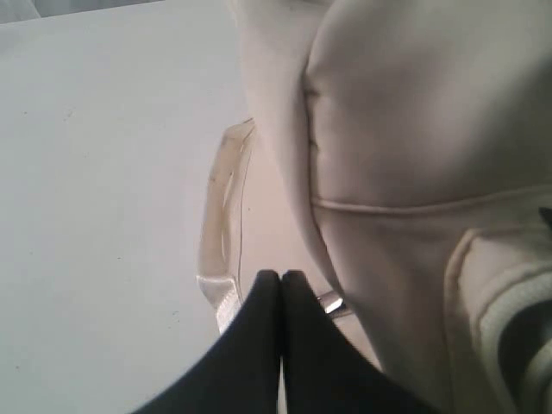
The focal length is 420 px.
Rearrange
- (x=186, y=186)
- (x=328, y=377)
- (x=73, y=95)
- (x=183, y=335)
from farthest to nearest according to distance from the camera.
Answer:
(x=73, y=95), (x=186, y=186), (x=183, y=335), (x=328, y=377)

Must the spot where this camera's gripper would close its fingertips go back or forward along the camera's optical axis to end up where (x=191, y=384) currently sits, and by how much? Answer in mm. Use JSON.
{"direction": "back", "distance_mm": 53}

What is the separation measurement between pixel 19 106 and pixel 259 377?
498 millimetres

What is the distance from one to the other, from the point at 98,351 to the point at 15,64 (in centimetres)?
47.8

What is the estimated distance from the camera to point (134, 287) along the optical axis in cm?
25.8

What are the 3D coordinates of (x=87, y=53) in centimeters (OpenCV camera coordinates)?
(-24.0, -17.2, 55.0)

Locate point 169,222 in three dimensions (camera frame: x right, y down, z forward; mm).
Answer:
(-74, 24, 296)

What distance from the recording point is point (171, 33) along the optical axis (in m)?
0.564

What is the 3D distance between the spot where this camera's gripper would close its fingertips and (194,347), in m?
0.122

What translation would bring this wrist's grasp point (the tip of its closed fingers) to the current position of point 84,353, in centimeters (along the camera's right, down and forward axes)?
(-10.4, 5.6, 10.9)

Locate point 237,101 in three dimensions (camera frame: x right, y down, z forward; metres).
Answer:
(-0.036, -0.084, 0.411)

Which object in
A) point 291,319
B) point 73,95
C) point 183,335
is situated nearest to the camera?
point 291,319

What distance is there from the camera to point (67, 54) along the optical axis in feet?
1.826

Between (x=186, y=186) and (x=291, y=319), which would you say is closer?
(x=291, y=319)

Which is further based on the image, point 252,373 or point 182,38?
point 182,38

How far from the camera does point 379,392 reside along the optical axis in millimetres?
64

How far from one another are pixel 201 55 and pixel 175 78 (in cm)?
5.6

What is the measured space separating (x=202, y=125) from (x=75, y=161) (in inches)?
4.45

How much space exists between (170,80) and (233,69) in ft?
0.228

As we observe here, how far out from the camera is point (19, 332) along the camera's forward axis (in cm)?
24.5

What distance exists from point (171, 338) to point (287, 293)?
5.97 inches

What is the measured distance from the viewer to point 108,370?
0.721 feet

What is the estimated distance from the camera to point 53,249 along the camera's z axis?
0.960 ft

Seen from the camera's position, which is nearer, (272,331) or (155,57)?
(272,331)

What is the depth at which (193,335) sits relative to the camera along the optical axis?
227 mm

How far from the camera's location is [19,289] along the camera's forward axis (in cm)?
27.0

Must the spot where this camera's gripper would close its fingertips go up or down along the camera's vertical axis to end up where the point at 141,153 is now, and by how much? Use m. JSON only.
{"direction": "up", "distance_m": 0.062}
